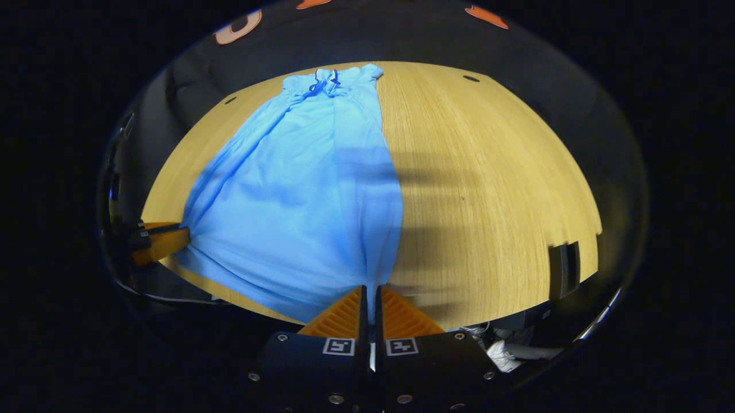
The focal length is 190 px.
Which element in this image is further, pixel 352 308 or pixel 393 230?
pixel 393 230

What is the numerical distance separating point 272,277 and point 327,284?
0.165 ft

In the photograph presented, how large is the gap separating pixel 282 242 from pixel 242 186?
3.96 inches

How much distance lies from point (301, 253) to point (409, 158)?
14.6 cm

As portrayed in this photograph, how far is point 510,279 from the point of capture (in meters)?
0.116

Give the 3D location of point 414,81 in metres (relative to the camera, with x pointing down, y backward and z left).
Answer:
(-0.314, -0.290, -0.099)

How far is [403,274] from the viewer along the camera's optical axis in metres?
0.131

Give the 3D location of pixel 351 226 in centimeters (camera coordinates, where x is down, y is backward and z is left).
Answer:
(1.4, -14.6, 1.4)

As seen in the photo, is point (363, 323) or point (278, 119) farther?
point (278, 119)

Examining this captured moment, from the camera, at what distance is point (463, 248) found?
0.135 m

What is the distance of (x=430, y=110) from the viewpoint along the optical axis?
22.4 cm

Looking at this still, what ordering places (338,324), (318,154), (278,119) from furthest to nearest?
1. (278,119)
2. (318,154)
3. (338,324)

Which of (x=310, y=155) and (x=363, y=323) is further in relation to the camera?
(x=310, y=155)

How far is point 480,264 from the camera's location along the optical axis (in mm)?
127

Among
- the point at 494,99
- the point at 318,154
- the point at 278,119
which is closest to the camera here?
the point at 318,154

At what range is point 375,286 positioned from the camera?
12.9 centimetres

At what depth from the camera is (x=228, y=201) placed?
167 mm

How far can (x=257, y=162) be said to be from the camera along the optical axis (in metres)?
0.190

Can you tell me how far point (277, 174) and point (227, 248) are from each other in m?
0.106

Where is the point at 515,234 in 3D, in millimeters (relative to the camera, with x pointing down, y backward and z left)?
(25, -133, -140)

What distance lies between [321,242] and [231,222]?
0.109 metres

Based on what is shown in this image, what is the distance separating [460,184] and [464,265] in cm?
8.7

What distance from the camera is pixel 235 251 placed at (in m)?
0.143
